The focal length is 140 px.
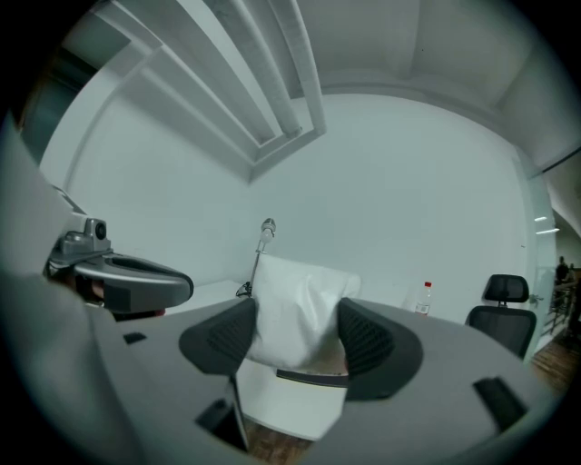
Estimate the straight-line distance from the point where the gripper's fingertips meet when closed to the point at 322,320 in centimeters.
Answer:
3.7

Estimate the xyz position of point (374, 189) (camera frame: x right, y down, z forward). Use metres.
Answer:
(0.458, -0.237, 0.688)

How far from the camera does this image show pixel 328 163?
79.9 centimetres

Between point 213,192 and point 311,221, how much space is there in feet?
1.935

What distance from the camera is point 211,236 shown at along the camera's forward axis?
721 millimetres

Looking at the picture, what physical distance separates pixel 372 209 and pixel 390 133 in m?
0.578

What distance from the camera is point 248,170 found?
948 millimetres

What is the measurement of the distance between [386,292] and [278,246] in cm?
65.9

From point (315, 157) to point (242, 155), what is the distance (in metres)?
0.510

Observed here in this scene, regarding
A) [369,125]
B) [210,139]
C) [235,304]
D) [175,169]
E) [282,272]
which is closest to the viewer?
[235,304]

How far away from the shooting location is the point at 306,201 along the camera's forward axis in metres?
0.810

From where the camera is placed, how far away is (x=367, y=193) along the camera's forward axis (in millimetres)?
699

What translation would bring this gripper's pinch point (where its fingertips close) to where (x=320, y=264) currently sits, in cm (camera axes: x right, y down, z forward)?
(15.9, 12.9, 62.3)

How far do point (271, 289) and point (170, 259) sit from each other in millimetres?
693

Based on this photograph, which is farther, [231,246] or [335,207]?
[231,246]

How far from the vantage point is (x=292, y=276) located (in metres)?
0.100

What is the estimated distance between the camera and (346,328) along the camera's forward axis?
0.075 metres

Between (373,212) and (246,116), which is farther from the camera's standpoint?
(246,116)

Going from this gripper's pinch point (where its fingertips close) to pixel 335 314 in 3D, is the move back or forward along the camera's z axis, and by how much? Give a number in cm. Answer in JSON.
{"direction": "back", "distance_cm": 2.2}

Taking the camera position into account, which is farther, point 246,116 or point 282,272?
point 246,116

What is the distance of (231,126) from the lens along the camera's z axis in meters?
0.727

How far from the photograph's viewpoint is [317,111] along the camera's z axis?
671 mm

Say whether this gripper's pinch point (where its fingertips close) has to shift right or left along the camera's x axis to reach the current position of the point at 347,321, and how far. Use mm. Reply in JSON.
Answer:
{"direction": "right", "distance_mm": 41}

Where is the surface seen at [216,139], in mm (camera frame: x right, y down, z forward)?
(-447, -538, 650)

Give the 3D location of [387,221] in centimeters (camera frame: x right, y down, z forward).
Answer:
(50.1, -5.5, 64.6)

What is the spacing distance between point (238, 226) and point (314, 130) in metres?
0.879

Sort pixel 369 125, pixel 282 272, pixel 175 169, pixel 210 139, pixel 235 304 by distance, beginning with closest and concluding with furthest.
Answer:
pixel 235 304, pixel 282 272, pixel 175 169, pixel 210 139, pixel 369 125
